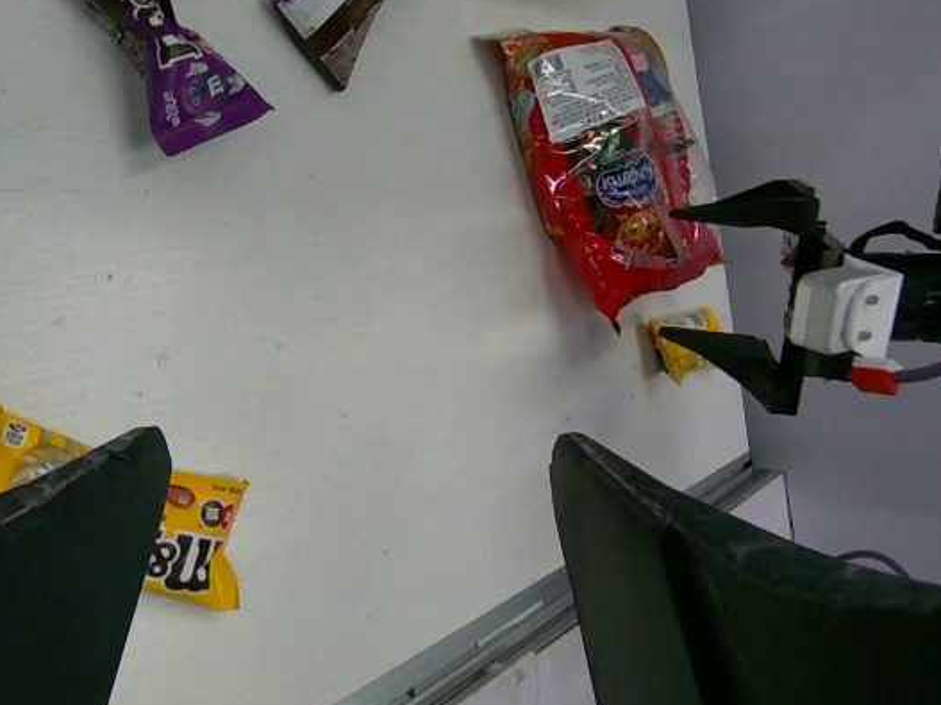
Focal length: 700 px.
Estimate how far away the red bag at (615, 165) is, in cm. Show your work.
Real size ~ 20.1 cm
Edge pixels: (572, 33), (657, 290)
Apparent size = sqrt((657 - 572)**2 + (290 - 33)**2) = 271 px
Depth = focal length * real size / apparent size = 700 * 20.1 / 271 = 51.9 cm
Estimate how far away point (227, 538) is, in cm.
33.5
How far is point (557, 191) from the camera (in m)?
0.510
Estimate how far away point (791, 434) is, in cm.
79.1
